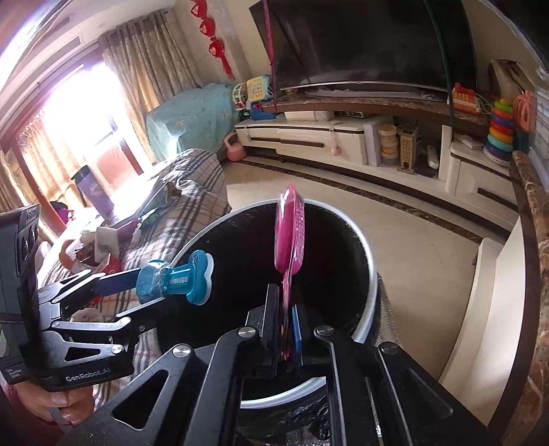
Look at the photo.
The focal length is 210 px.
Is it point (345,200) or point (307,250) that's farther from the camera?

point (345,200)

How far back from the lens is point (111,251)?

279 millimetres

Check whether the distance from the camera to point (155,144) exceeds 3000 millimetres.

nope

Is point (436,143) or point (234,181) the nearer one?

point (436,143)

